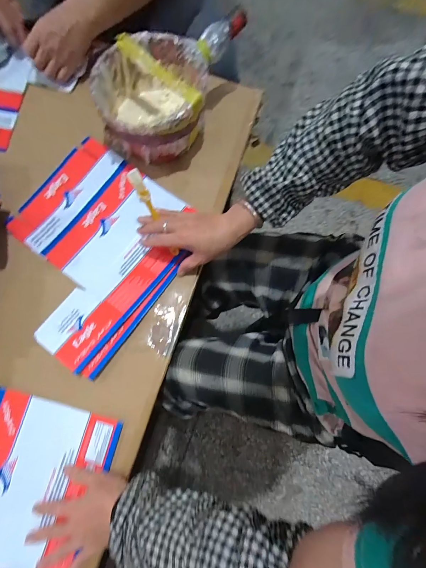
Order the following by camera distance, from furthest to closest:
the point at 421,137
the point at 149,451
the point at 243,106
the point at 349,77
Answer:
the point at 349,77
the point at 149,451
the point at 243,106
the point at 421,137

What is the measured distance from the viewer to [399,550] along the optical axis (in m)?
0.130

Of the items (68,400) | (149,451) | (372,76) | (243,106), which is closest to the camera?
(372,76)

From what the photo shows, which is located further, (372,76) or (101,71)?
(101,71)

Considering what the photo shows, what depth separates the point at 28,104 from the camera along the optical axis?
504mm

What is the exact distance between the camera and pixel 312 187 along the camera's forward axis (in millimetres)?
362

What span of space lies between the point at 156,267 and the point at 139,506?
13.86 inches

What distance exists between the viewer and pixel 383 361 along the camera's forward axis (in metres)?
0.191

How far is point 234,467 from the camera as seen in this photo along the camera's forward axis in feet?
3.239

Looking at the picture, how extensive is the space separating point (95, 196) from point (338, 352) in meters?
0.483

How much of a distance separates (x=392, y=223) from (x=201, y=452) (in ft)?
3.530

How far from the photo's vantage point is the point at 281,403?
424 mm

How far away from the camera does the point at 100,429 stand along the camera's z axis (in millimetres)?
376

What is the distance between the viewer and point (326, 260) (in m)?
0.494

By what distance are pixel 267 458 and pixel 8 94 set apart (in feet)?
4.406

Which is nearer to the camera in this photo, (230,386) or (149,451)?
(230,386)

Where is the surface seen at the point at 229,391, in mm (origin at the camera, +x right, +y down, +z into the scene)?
(24, 179, 415)

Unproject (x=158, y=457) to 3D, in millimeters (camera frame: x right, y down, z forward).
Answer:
(-224, 717, 985)

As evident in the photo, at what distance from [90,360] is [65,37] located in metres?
0.603

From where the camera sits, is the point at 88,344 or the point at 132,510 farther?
the point at 88,344

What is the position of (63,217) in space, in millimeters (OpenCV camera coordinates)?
(-280, -115, 501)

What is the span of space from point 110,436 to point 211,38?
0.675 metres

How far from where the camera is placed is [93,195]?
20.20 inches
